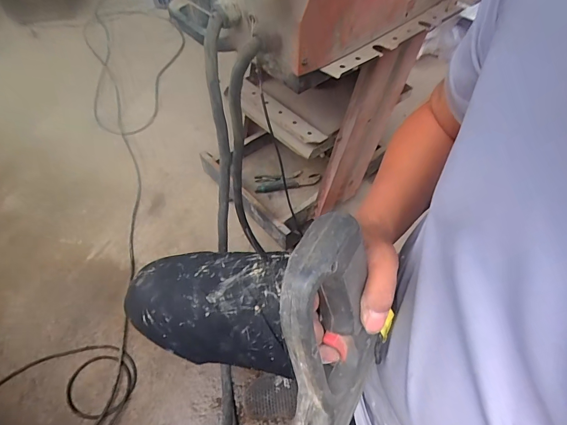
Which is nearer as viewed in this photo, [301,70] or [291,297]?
[291,297]

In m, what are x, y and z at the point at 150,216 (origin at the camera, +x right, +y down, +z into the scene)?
(-0.481, 0.014, 1.297)

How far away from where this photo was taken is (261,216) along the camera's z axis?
1.059 m

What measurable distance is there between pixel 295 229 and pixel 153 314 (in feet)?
2.006

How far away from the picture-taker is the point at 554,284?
19.1 cm

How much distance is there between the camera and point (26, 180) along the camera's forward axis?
153.0 cm

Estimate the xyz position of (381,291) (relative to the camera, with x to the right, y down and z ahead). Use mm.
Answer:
(77, 62, 274)

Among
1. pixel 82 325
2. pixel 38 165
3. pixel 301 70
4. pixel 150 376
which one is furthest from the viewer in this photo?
pixel 38 165

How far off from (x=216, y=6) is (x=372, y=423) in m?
0.700

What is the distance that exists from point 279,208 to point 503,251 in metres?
0.936

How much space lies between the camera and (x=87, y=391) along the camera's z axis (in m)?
0.955

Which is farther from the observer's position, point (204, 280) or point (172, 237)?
point (172, 237)

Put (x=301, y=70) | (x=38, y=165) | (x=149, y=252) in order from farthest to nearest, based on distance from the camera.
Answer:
1. (x=38, y=165)
2. (x=149, y=252)
3. (x=301, y=70)

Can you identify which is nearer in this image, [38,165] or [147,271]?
[147,271]

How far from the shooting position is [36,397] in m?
0.959

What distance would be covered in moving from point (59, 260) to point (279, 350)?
1026 mm

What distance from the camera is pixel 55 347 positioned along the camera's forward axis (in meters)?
1.033

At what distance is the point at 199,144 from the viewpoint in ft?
5.112

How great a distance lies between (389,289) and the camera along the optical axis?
10.82 inches

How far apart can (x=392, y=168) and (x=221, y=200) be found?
1.556 feet

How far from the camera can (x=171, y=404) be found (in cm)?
92.2

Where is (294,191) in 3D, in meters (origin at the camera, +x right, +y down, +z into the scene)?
(0.039, -0.069, 1.201)

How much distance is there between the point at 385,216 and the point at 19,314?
4.056 feet
